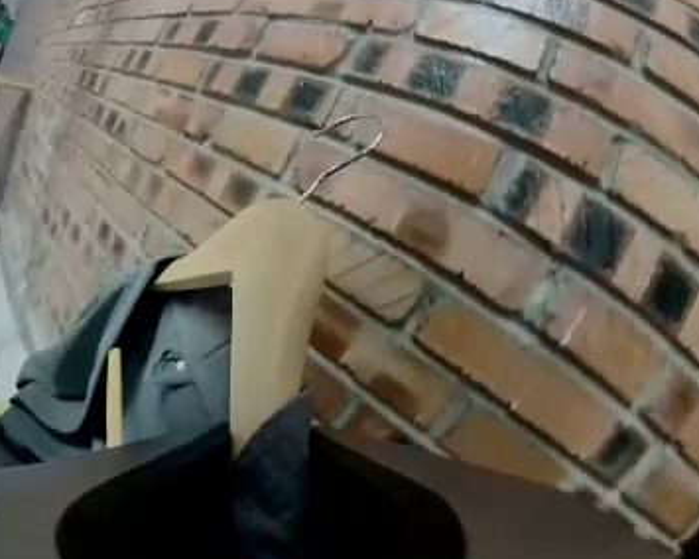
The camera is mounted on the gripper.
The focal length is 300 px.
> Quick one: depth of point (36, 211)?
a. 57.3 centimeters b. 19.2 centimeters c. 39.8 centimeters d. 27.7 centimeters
a.
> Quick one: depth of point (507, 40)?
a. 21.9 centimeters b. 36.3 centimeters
a.
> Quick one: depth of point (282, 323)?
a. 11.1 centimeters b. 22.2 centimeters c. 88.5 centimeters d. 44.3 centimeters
a.
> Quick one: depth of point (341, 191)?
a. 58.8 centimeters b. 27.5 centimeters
b.
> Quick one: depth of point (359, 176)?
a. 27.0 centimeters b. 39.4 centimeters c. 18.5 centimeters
a.
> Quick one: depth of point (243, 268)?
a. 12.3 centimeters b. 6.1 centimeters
a.
